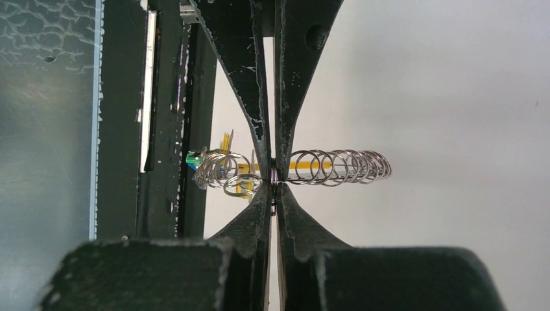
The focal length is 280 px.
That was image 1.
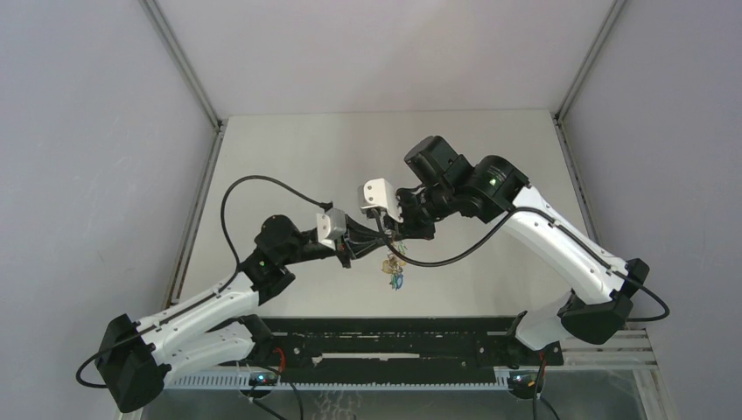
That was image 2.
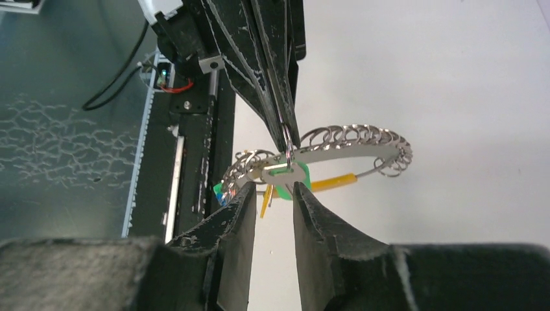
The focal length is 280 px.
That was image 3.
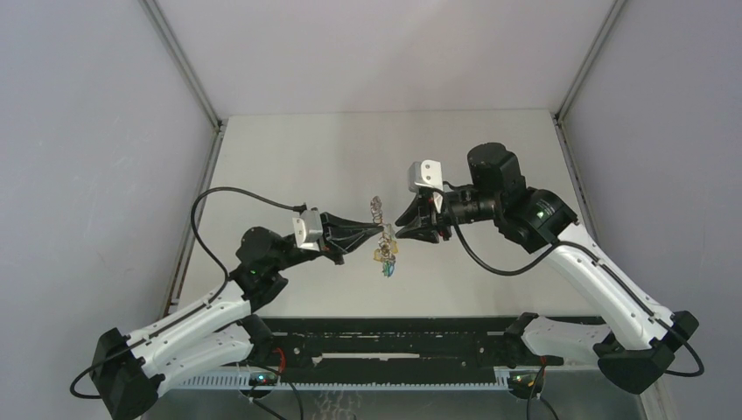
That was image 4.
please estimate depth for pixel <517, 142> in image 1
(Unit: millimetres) 466
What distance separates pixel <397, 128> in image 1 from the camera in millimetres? 444
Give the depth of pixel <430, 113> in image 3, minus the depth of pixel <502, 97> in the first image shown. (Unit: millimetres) 91
